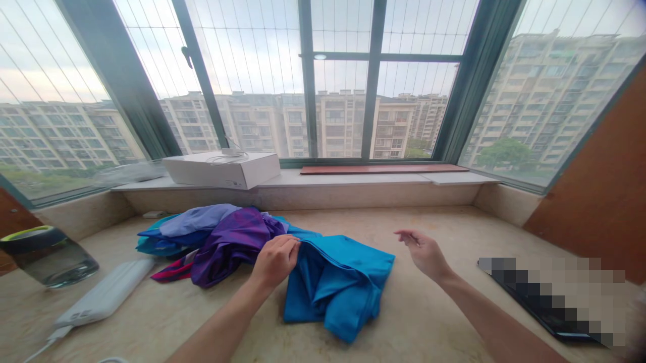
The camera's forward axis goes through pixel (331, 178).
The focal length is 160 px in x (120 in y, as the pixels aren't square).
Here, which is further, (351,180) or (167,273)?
(351,180)

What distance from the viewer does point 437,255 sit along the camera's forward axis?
0.314 metres

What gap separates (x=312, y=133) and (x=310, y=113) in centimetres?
12.3

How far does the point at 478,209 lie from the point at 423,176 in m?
0.315

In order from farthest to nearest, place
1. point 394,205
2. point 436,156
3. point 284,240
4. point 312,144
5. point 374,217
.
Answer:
point 436,156 > point 312,144 > point 394,205 > point 374,217 > point 284,240

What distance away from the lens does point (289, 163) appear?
84.2 cm

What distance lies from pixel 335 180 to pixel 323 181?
5.3cm

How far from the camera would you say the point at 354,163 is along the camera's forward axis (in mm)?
881

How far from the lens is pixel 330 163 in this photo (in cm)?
87.6

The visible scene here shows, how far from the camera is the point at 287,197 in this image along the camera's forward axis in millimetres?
686

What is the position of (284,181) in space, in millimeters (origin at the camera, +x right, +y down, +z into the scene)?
(-194, 18, 663)

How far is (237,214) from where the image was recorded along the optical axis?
49.1 centimetres

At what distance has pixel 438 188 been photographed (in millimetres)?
710

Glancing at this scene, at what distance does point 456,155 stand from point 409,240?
816 mm

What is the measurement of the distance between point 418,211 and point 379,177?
0.256m

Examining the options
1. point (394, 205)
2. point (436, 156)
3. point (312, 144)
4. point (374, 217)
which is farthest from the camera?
point (436, 156)

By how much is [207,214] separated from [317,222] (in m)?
0.357

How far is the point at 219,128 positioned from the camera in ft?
2.460

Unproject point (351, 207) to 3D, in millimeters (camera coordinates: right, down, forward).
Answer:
(93, 177, 731)

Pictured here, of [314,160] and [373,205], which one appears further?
[314,160]

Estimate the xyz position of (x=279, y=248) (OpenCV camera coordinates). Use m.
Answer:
(-0.109, 0.197, 0.338)

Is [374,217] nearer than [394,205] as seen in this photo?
Yes

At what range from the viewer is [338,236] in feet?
1.622
